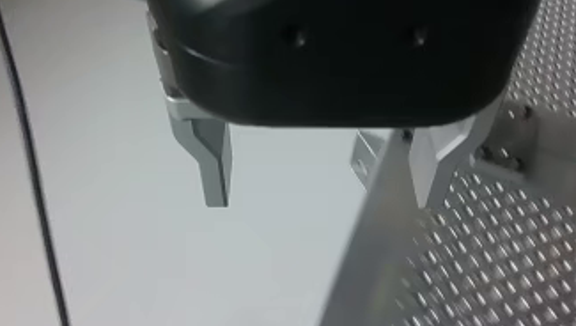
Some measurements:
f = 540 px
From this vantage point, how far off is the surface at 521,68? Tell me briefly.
Along the camera's viewing axis, the surface at 521,68 is 60.8 cm out.

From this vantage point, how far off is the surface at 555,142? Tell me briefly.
Along the camera's viewing axis, the surface at 555,142 is 52.7 cm out.

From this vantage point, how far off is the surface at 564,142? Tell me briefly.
Along the camera's viewing axis, the surface at 564,142 is 52.9 cm out.

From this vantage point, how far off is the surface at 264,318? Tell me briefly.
Along the camera's viewing axis, the surface at 264,318 is 37.9 cm out.

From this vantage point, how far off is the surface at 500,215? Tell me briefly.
Along the camera's viewing axis, the surface at 500,215 is 45.8 cm out.

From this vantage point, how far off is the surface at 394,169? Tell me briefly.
Along the camera's viewing axis, the surface at 394,169 is 48.5 cm out.

